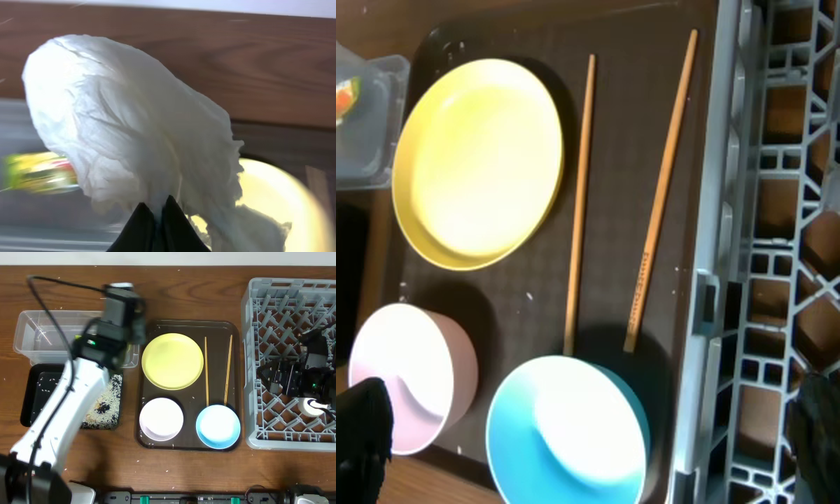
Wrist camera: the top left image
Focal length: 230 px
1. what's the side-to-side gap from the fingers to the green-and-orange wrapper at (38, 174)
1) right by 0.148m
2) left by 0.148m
2) left by 0.148m
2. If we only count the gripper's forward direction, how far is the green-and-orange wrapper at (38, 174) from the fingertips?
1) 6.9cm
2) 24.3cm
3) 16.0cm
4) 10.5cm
3) 16.0cm
